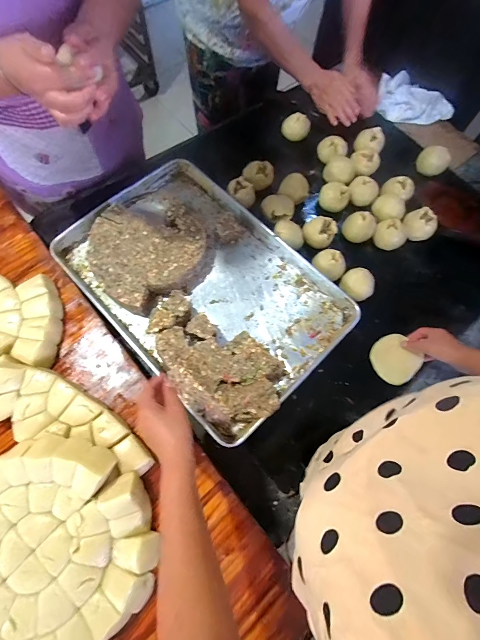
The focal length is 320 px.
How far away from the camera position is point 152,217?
0.806 m

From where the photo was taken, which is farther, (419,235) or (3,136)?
(419,235)

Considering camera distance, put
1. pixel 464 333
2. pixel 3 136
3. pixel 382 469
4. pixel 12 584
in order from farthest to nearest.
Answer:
1. pixel 464 333
2. pixel 3 136
3. pixel 12 584
4. pixel 382 469

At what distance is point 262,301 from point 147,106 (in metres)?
1.906

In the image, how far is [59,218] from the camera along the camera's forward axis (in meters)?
0.795

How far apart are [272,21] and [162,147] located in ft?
4.868

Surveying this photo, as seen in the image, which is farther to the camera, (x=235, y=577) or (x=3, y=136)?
(x=3, y=136)

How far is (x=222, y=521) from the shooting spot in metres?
0.548

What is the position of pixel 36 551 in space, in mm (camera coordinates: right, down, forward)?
(-310, 353, 481)

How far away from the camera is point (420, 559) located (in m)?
0.197

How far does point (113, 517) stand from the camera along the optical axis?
1.637 feet

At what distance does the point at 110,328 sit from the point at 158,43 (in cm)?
180.6

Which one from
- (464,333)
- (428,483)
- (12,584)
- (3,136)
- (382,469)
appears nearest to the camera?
(428,483)

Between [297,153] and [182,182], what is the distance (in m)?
0.417

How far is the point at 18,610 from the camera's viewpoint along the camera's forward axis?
45.8cm

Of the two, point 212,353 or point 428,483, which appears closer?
point 428,483

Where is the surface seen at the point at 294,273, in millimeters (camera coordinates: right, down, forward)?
(128, -111, 749)

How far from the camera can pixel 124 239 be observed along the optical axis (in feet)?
2.315

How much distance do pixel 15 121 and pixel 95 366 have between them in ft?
1.694

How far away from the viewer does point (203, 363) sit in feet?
2.010

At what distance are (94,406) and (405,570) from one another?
1.689 feet

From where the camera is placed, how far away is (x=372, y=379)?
677 millimetres

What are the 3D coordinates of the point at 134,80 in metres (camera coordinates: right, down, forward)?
(-0.646, -1.456, 1.925)
